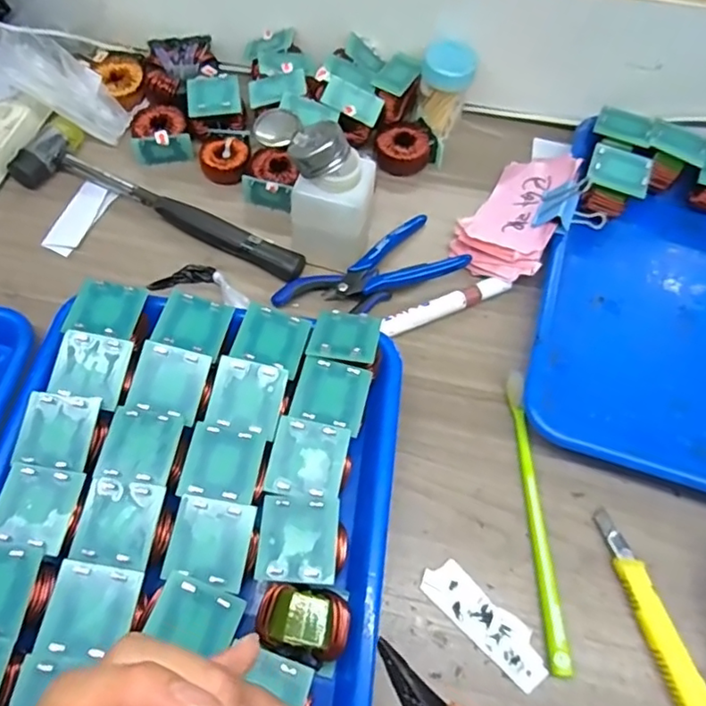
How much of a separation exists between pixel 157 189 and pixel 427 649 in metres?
0.418

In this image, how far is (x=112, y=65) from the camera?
21.26 inches

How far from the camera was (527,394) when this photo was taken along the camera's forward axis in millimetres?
414

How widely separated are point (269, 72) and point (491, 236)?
0.241 metres

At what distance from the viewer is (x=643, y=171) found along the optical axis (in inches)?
19.23

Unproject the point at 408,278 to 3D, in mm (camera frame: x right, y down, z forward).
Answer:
(42, -59, 460)

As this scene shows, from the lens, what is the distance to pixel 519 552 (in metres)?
0.387

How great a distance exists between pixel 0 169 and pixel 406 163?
35.3 centimetres

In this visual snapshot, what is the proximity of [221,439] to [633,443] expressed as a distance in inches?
11.17

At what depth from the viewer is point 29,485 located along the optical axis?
1.098 feet

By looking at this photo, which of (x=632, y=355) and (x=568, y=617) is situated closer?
(x=568, y=617)

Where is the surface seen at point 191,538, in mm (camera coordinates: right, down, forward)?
(-92, 105, 330)

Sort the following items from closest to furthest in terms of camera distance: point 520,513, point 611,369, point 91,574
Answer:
point 91,574 < point 520,513 < point 611,369

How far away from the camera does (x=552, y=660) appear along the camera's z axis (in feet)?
1.156

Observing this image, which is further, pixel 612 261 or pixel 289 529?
pixel 612 261

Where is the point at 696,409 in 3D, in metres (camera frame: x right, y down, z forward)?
(0.251, 0.041, 0.445)

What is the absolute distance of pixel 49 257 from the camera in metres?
0.472

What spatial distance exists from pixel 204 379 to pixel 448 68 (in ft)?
1.127

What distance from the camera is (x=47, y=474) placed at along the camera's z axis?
0.337 metres

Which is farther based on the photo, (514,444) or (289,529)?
(514,444)

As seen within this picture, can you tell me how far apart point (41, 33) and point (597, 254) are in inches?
20.84

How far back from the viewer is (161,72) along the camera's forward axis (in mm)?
529

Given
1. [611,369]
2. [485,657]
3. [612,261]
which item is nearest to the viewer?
[485,657]
